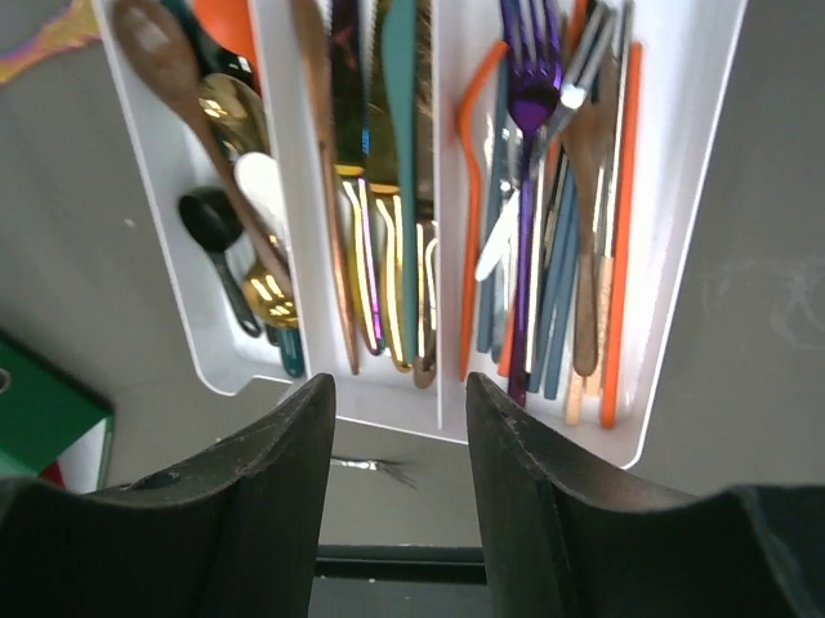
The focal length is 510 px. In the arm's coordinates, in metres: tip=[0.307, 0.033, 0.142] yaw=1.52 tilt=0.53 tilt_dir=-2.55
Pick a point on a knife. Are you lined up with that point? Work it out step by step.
Knife: at (344, 39)
Spot straight below the gripper: (483, 253)
Offset right in the picture ≈ -0.073 m
Offset up in the picture ≈ 0.094 m
Picture right, in the arm's axes = (cos(yaw), sin(yaw)) = (cos(1.52), sin(1.52)) = (0.051, 0.999)
Picture up, in the arm's axes = (-sin(yaw), cos(yaw)) = (-0.999, 0.051)
Move = offset right × picture right + offset up × picture up = -0.073 × (0.051, 0.999) + 0.094 × (-0.999, 0.051) = (-0.098, -0.068) m
Target = tip + move = (0.307, 0.033) + (-0.098, -0.068) = (0.209, -0.035) m
Length of the move = √((-0.098)² + (-0.068)²) = 0.119 m
Lined up (within 0.02 m)? 0.119 ≥ 0.02, so no
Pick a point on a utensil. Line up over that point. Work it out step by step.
Utensil: at (210, 222)
Spot straight below the gripper: (483, 253)
Offset right in the picture ≈ -0.150 m
Offset up in the picture ≈ 0.004 m
Picture right, in the arm's axes = (cos(yaw), sin(yaw)) = (cos(1.52), sin(1.52)) = (0.051, 0.999)
Picture up, in the arm's axes = (-sin(yaw), cos(yaw)) = (-0.999, 0.051)
Move = offset right × picture right + offset up × picture up = -0.150 × (0.051, 0.999) + 0.004 × (-0.999, 0.051) = (-0.012, -0.150) m
Target = tip + move = (0.307, 0.033) + (-0.012, -0.150) = (0.295, -0.117) m
Length of the move = √((-0.012)² + (-0.150)²) = 0.150 m
Lined up before moving (within 0.02 m)? 0.150 ≥ 0.02, so no
